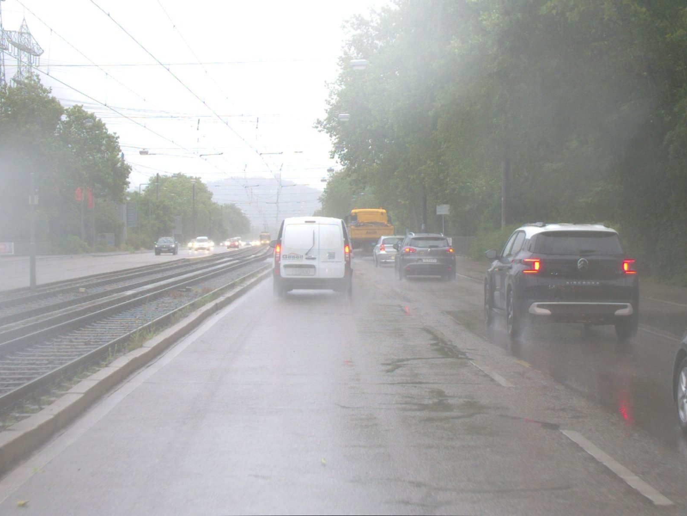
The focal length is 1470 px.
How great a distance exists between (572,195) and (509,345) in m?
39.7

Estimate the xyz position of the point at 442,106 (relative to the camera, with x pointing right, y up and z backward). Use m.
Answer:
(5.23, 7.87, -77.27)

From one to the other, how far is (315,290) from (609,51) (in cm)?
1224

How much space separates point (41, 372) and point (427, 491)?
9.97m

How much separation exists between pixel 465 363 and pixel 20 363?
613 centimetres

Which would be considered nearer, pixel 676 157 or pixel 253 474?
pixel 253 474

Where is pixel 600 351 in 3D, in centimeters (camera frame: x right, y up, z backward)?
(314, -112, -1793)

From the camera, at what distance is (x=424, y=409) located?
11893 mm

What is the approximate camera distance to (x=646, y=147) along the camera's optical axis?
126 ft

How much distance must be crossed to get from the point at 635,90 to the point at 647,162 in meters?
2.69

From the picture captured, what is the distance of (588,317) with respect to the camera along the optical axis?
19.5 m

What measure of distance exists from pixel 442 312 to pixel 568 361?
6.65m

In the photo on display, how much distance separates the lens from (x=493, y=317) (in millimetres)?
22805

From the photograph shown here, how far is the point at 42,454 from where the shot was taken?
956 centimetres

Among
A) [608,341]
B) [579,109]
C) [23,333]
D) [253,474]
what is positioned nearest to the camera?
[253,474]

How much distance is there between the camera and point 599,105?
38.2 m

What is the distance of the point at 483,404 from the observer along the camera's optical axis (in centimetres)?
1267

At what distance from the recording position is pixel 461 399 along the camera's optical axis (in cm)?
1296

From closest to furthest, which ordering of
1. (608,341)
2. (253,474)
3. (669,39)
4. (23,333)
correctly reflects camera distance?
(253,474) → (608,341) → (23,333) → (669,39)

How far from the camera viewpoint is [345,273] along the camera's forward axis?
1229 inches

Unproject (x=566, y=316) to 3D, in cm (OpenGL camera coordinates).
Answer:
(295, -76, -1940)

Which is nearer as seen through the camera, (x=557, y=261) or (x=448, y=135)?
(x=557, y=261)

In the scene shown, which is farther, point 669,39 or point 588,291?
point 669,39
